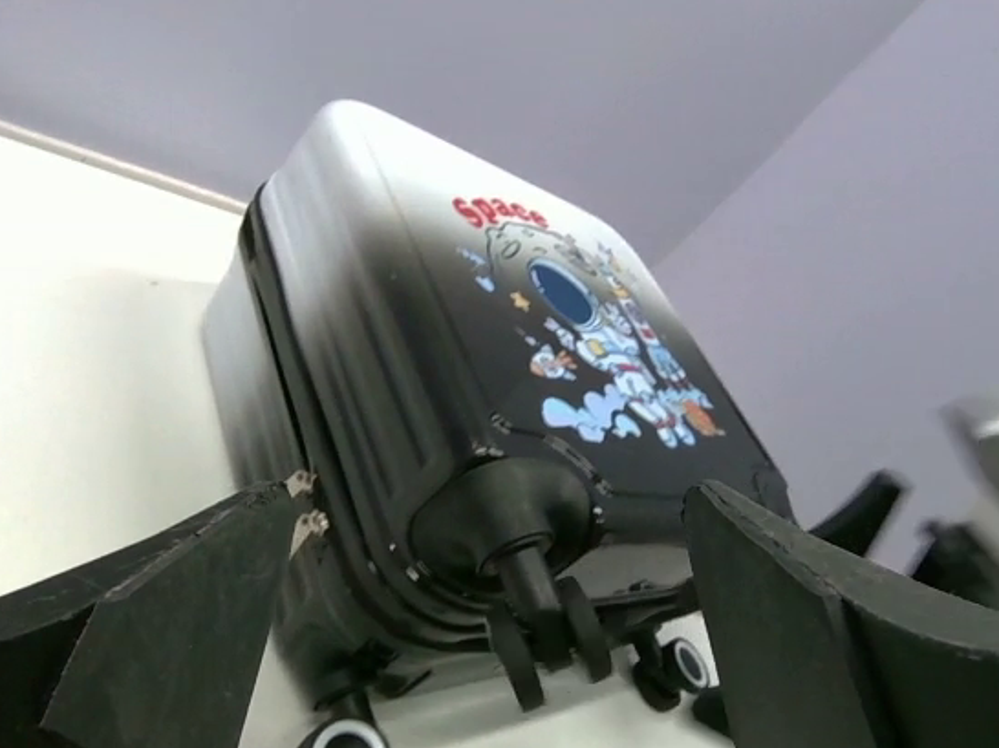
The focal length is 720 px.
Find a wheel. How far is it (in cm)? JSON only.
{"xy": [507, 644], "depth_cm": 34.4}
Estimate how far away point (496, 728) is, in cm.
54.2
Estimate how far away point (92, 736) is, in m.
0.08
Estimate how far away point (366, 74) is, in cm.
72.6
